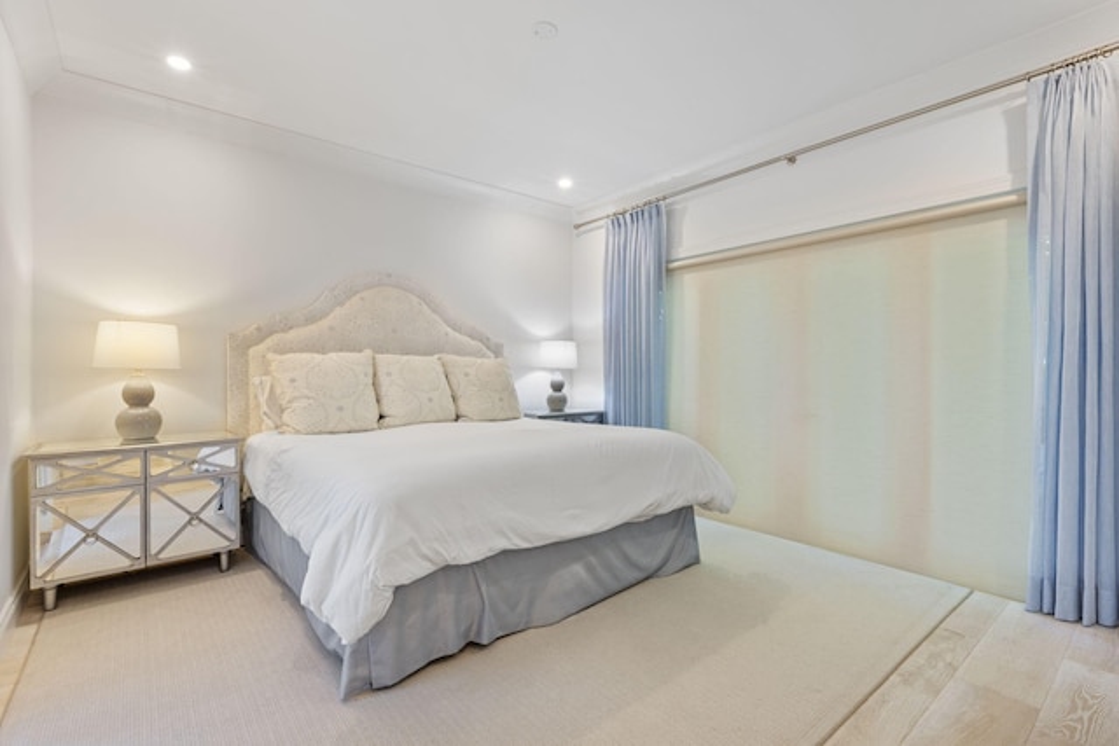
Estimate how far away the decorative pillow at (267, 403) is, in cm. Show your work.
Edges: (262, 375), (273, 430)
Actual span ≈ 32.3 cm
Span in pixels = √((273 − 262)² + (430 − 375)²) = 56 px
Focal length ≈ 540 px
Distance from the camera = focal length × actual span ÷ span in pixels = 540 × 32.3 ÷ 56 = 311.5 cm
